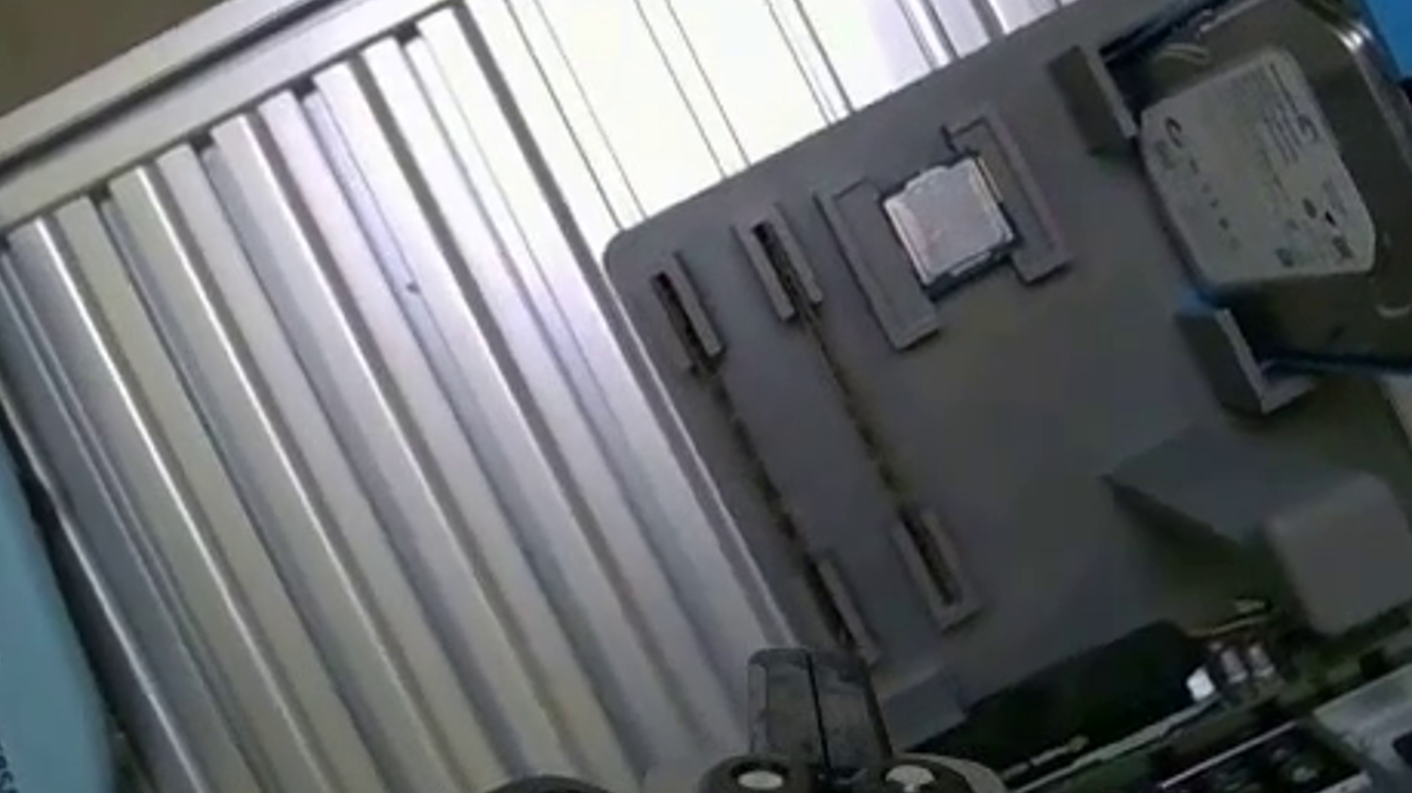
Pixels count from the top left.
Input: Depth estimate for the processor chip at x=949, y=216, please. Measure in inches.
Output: 15.3
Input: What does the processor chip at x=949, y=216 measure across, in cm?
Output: 3.4
